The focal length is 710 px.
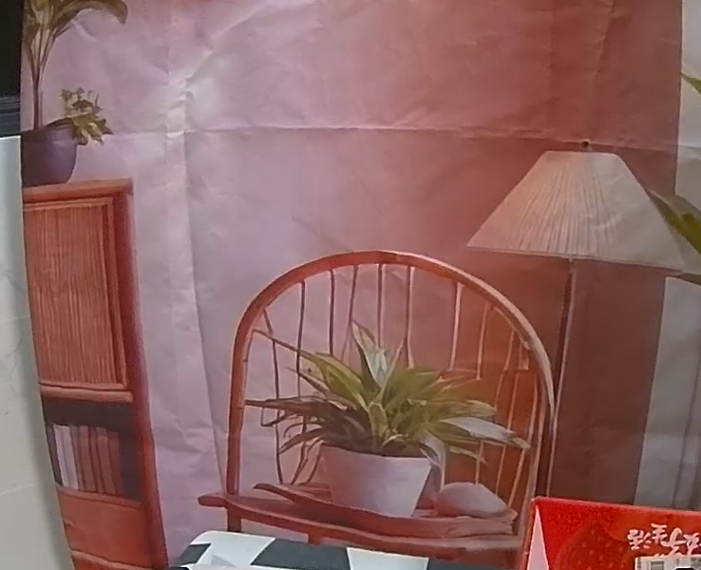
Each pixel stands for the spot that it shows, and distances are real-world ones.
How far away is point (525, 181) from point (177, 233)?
1.439ft

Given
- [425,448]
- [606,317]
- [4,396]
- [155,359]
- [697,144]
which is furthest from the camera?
[4,396]

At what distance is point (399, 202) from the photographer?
2.681ft

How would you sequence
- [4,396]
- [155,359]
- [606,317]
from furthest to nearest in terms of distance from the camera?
[4,396] > [155,359] > [606,317]

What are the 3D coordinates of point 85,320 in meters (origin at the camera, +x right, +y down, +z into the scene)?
(-0.378, 0.040, 0.964)

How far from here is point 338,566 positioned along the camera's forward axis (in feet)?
2.400

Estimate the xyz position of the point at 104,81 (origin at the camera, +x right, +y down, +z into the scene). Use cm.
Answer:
(-33.2, -28.2, 89.4)

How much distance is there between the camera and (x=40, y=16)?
2.986 feet

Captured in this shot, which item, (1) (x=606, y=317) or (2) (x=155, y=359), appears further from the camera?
(2) (x=155, y=359)

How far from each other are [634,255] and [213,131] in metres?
0.524

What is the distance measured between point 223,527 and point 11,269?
574mm

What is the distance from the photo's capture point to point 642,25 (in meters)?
0.703

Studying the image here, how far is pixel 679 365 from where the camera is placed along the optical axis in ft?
2.480

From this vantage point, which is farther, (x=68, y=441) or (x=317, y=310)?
(x=68, y=441)

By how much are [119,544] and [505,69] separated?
0.876m

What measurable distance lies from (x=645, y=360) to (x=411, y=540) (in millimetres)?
382

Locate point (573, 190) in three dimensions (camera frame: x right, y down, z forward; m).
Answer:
(0.243, -0.110, 0.758)

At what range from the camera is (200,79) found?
0.859m

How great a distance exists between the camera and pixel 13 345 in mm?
1138

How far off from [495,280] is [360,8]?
0.357m

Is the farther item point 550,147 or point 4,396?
point 4,396

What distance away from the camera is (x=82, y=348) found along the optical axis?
3.194 feet

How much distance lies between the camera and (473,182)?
789 millimetres
